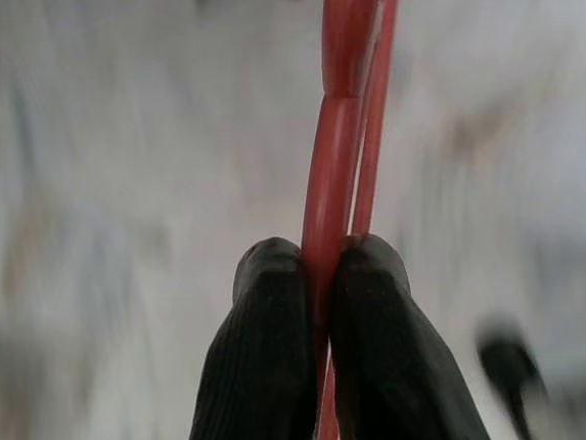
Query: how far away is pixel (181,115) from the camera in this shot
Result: 33.6 inches
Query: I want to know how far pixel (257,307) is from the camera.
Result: 2.6 inches
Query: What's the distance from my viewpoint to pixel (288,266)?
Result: 3.0 inches
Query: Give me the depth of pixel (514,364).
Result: 23.7 inches
